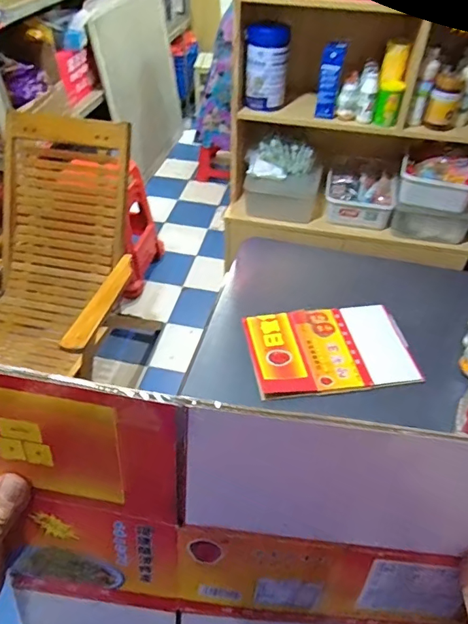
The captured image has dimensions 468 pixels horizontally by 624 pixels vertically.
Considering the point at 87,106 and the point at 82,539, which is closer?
the point at 82,539

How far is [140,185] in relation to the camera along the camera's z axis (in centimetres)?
200.3

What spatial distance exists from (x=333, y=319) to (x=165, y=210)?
1860mm

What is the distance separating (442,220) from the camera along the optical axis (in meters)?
1.543

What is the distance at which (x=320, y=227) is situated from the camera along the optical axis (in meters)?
1.617

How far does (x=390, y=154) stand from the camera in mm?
1597

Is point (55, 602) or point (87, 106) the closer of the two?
point (55, 602)

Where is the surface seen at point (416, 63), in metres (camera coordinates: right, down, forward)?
(0.504, -0.685, 1.283)

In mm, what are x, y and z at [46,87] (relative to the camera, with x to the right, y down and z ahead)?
(-753, -897, 1862)

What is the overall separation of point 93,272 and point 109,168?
1.215 ft

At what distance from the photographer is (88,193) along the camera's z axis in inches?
63.13

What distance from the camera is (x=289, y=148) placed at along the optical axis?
1.553 metres

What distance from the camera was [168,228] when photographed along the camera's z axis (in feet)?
8.417

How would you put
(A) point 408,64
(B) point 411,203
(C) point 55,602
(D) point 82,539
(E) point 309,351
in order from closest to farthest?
1. (D) point 82,539
2. (C) point 55,602
3. (E) point 309,351
4. (A) point 408,64
5. (B) point 411,203

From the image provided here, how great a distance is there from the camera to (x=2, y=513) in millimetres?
281

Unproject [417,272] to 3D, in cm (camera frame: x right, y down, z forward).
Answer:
(40.9, -8.8, 103.6)

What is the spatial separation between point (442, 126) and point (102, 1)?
5.528ft

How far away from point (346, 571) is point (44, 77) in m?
2.140

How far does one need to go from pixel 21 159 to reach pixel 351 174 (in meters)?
1.186

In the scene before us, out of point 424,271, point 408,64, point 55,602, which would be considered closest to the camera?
point 55,602

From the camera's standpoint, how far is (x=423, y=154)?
5.399 feet

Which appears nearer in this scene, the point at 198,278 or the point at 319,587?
the point at 319,587

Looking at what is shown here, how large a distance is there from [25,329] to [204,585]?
5.182 ft
